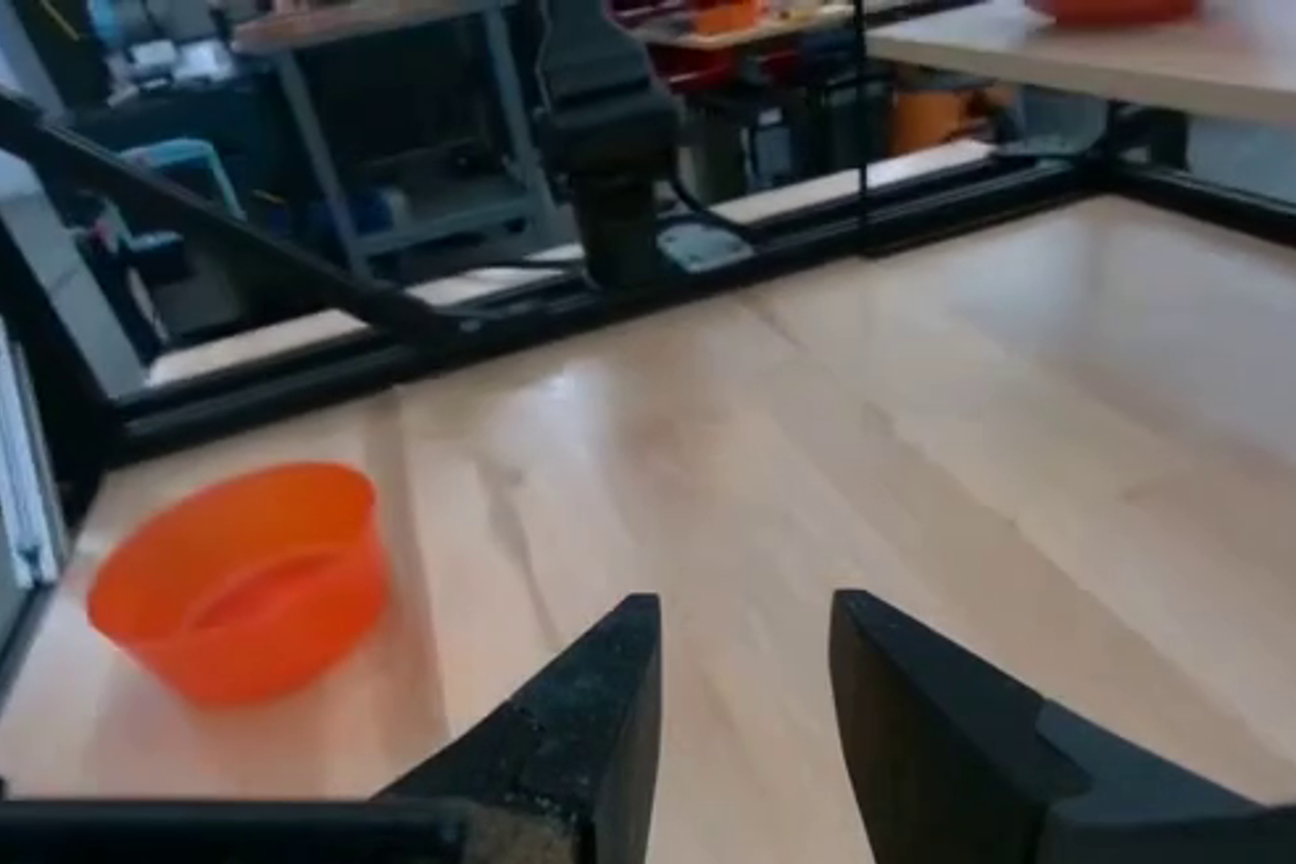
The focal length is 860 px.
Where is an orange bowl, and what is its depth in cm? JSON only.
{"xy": [238, 594], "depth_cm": 38.2}
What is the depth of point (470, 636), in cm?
34.0
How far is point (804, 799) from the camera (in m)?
0.254
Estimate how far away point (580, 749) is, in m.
0.065
